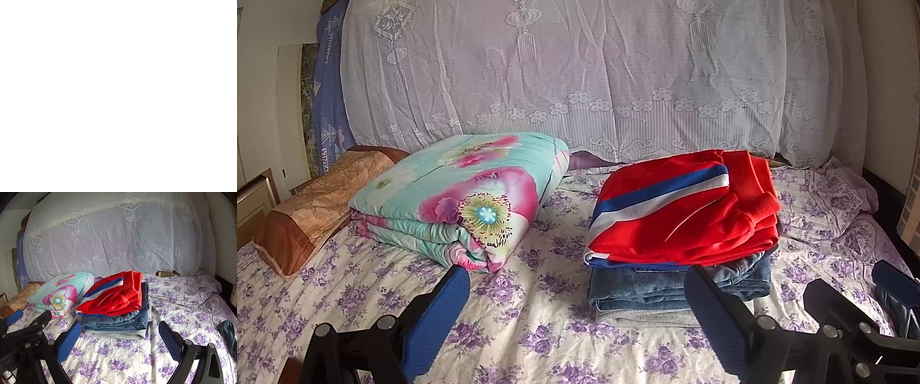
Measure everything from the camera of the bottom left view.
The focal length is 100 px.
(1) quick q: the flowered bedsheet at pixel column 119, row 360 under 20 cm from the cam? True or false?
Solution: False
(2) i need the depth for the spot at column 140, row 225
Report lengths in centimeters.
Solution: 52.9 cm
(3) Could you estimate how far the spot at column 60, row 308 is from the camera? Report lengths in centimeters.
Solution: 40.6 cm
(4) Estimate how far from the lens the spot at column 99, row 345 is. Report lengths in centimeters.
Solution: 30.1 cm
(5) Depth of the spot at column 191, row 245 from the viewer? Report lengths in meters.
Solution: 0.483 m
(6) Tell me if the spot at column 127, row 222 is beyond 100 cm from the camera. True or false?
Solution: False
